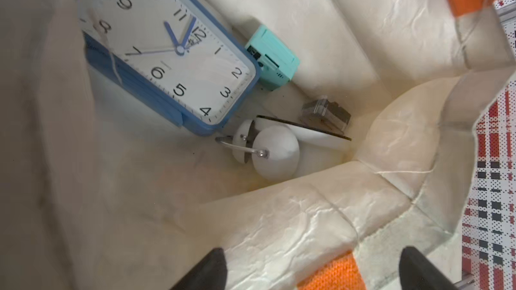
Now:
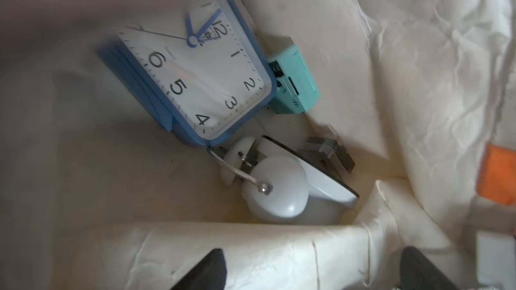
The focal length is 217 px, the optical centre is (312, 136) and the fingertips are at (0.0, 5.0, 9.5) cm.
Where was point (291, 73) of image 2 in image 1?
[266, 50]
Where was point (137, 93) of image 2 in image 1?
[151, 102]
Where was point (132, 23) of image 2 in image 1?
[131, 49]
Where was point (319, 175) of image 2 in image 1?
[308, 132]
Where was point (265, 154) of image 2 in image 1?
[259, 129]
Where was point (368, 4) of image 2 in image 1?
out of view
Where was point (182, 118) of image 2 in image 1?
[190, 113]
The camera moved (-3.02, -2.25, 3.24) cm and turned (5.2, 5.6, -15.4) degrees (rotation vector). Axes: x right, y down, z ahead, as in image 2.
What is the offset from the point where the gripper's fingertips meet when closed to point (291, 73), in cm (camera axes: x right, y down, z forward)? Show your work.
Same point in image 1: (266, 50)
Lens distortion: small
With the camera's turn undone = (266, 50) rotated by (-5.2, -5.6, 15.4) degrees = (267, 59)
Parallax in x = 267 − 291 = -24 px
Pixels from centre = 267 − 312 = -45 px
Depth = (focal length × move right − pixels from centre × move ahead) ÷ parallax = (217 × (-3.02) − (-45) × 3.24) ÷ (-24) = (-655.34 − (-145.8)) ÷ (-24) = -509.54 ÷ (-24) = 21.2 cm
Right of the camera ≈ -2.0 cm
Down from the camera ≈ -5.8 cm
From the fingertips = (right, down, depth) − fingertips = (-2.0, -5.8, 21.2) − (0.0, 5.0, 9.5) = (-2.0, -10.8, 11.7) cm
Between the fingers? no
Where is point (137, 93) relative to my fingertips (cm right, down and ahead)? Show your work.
Same point in image 1: (151, 102)
Lens distortion: small
With the camera's turn undone = (151, 102) rotated by (-5.2, -5.6, 15.4) degrees = (133, 73)
Parallax in y = 73 − 93 = -20 px
Pixels from centre = 73 − 136 = -63 px
Depth = (focal length × move down − pixels from centre × move ahead) ÷ parallax = (217 × (-2.25) − (-63) × 3.24) ÷ (-20) = (-488.25 − (-204.12)) ÷ (-20) = -284.13 ÷ (-20) = 14.2 cm
Right of the camera = (x − centre x) × depth ÷ focal length = (137 − 312) × 14.2 ÷ 217 = -11.5 cm
Down from the camera = (y − centre y) × depth ÷ focal length = (93 − 136) × 14.2 ÷ 217 = -2.8 cm
From the fingertips = (right, down, depth) − fingertips = (-11.5, -2.8, 14.2) − (0.0, 5.0, 9.5) = (-11.5, -7.8, 4.7) cm
Between the fingers? no
